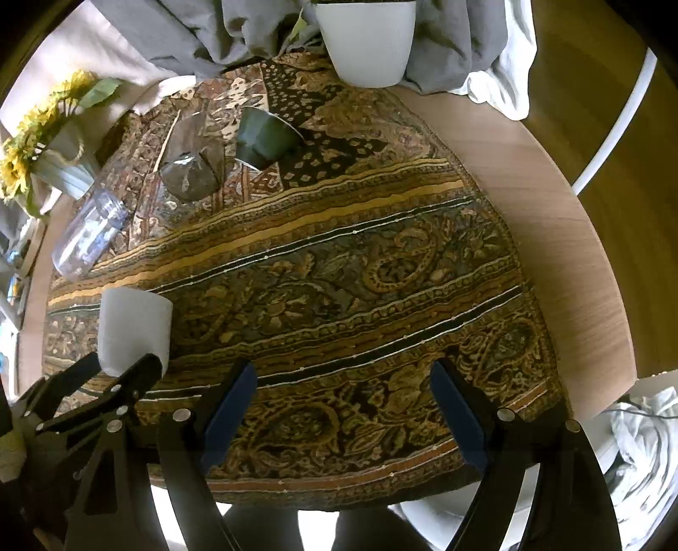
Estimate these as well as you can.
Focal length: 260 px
Question: If you stretched a string from the surface at (284,363) straight to the surface at (372,124), how long would it be? Report lengths in centimeters.
Answer: Approx. 27.6 cm.

Question: From where this photo was taken, how far away is the surface at (503,146)? Report lengths in centimeters.
Answer: Approx. 25.0 cm.

Question: How far apart are the surface at (159,200) and the surface at (503,146) in real space, point to point? Report lengths in centimeters.
Answer: Approx. 44.6 cm.

Question: Please tell me the depth of the surface at (372,124) as seen from the camera. Report lengths in centimeters.
Answer: Approx. 26.6 cm.

Question: Check if the surface at (186,403) is closer to camera than the surface at (159,200).
Answer: Yes.

